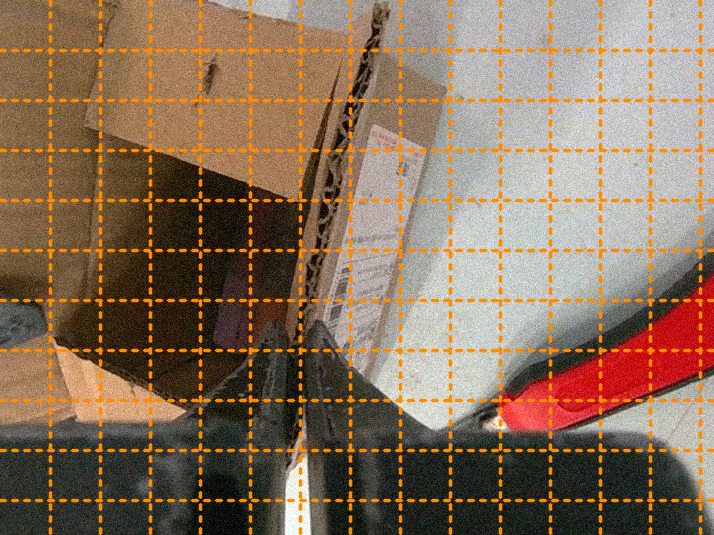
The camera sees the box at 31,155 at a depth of 0.178 m.
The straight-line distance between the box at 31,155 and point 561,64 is 0.224 m.
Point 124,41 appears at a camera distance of 0.181 m.
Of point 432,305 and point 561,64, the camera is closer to point 561,64.
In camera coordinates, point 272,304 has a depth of 0.301 m.
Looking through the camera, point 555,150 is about 0.252 m away.
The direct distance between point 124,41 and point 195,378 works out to 0.160 m.
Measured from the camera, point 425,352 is 0.288 m away.
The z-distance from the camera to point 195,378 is 0.263 m.
